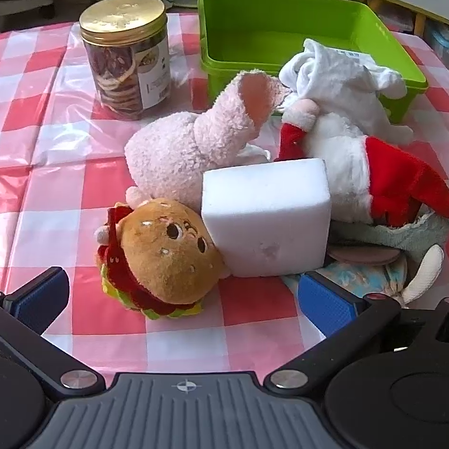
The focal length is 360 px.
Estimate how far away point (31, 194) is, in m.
0.316
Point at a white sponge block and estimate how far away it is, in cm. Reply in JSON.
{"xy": [264, 215], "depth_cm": 18.3}
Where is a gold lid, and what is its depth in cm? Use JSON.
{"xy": [124, 19], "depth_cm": 29.4}
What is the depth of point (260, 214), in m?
0.182
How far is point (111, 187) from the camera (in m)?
0.318
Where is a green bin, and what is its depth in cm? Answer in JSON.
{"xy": [249, 28], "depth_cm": 47.0}
